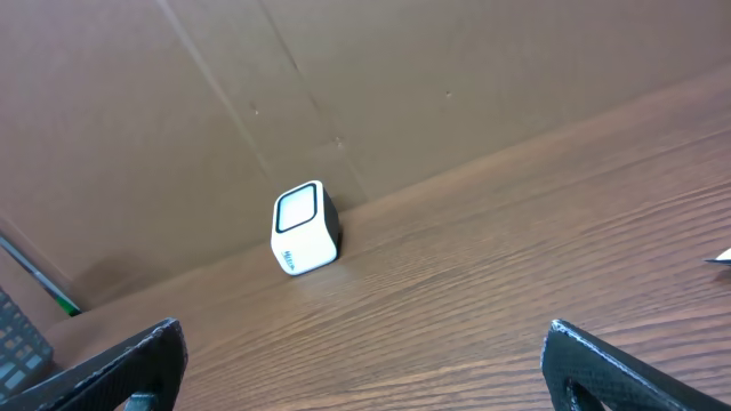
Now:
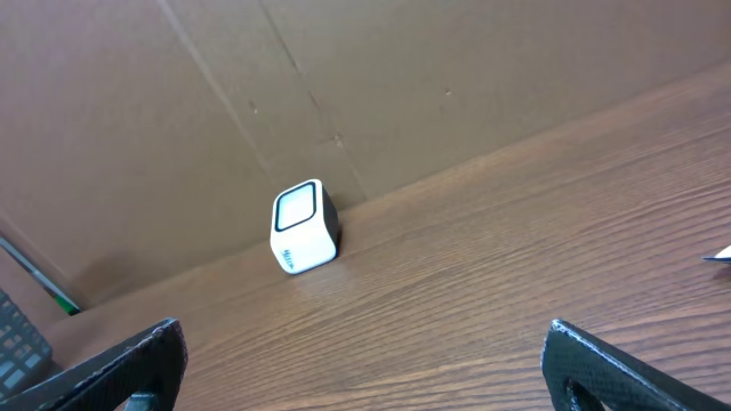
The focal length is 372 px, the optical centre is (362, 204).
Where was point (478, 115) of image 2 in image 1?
[478, 117]
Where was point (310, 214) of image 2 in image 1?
[310, 215]
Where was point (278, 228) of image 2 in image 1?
[278, 230]
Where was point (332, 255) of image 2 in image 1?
[333, 256]
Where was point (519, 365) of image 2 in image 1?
[519, 367]
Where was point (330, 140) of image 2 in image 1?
[331, 142]
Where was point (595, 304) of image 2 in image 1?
[596, 306]
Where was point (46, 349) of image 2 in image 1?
[47, 351]
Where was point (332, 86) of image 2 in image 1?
[333, 87]
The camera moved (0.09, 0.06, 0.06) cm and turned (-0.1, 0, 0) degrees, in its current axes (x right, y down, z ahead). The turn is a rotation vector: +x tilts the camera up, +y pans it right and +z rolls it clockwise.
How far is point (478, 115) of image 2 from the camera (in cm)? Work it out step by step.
Match in image 1: (478, 117)
Lens distortion: small
Without the rotation = (478, 117) rotated by (0.1, 0, 0) degrees = (478, 116)
Parallax in y = 116 - 115 = 1 px, too small to triangulate
Depth by eye ≈ 58.0 cm
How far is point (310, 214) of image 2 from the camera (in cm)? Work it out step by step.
Match in image 1: (310, 215)
Lens distortion: small
Without the rotation = (310, 215) rotated by (0.1, 0, 0) degrees = (310, 214)
Parallax in x = 310 - 310 = 0 px, too small to triangulate
Depth by eye ≈ 54.0 cm
